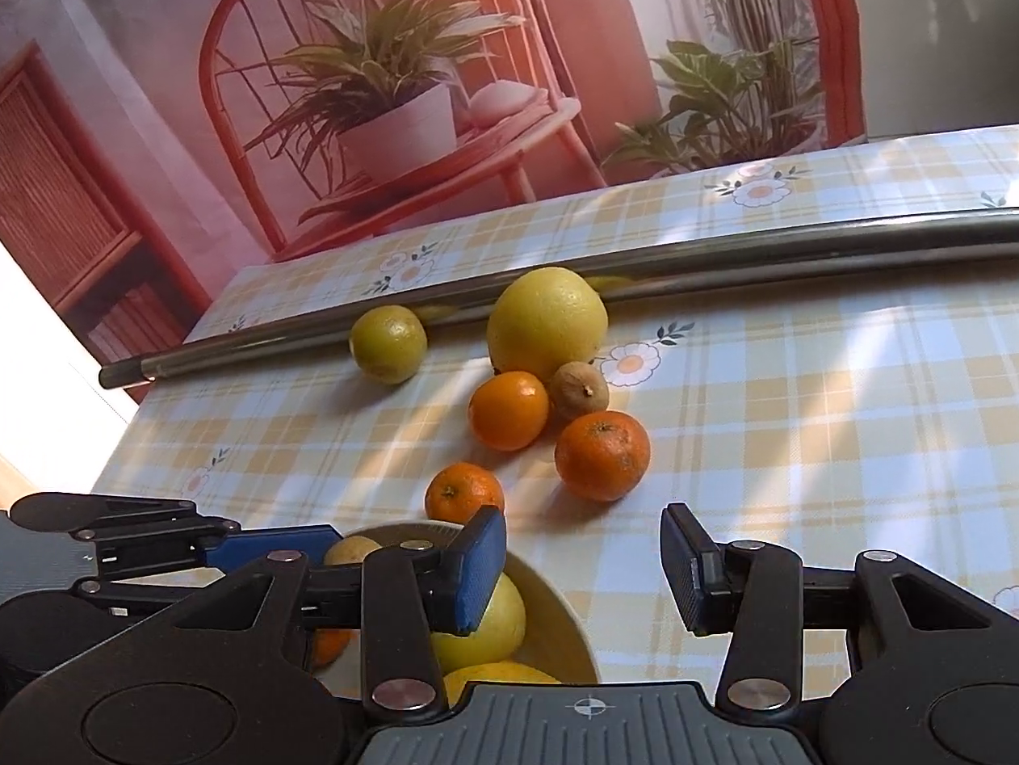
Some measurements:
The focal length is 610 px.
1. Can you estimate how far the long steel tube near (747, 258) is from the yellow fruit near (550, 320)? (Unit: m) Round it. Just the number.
0.11
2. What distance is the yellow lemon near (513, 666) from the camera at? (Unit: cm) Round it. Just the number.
17
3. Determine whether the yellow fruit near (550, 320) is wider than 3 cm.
yep
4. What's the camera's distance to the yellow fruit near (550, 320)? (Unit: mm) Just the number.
281
